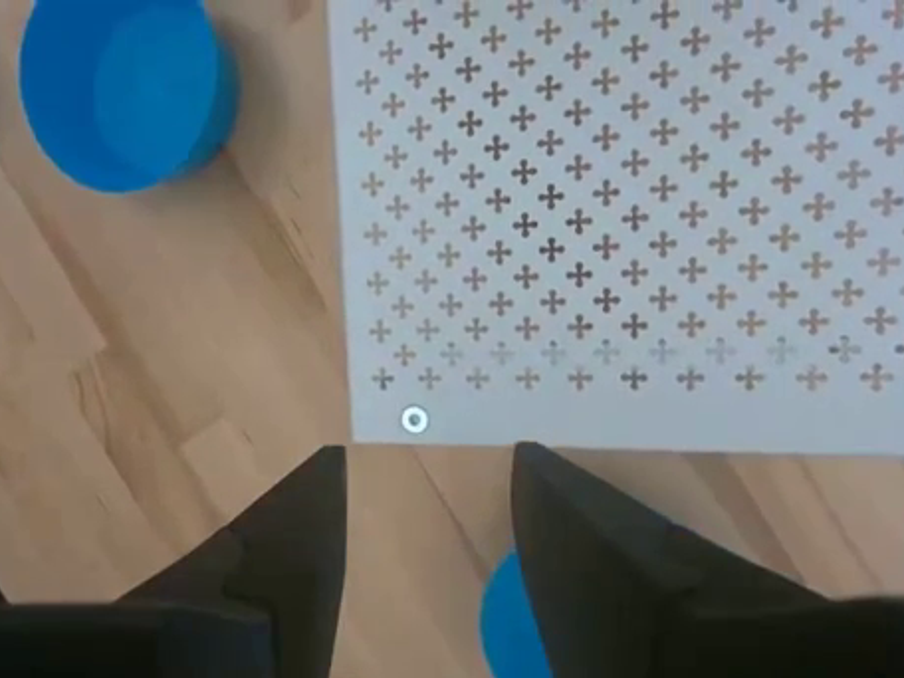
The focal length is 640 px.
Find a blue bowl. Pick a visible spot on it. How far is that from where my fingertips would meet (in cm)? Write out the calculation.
Where the fingertips would meet: at (434, 470), depth ≈ 10.9 cm
Blue bowl: at (129, 68), depth ≈ 36.8 cm
Ahead = object depth - fingertip depth = 36.8 - 10.9 = 25.9 cm
Right of the fingertips ≈ -15.1 cm
Down from the fingertips ≈ -18.8 cm
Total distance = sqrt(ahead^2 + right^2 + down^2) = sqrt(25.9^2 + (-15.1)^2 + (-18.8)^2) = 35.4 cm
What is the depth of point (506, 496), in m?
0.35
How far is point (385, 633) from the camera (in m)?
0.39
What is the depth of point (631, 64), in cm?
18.3
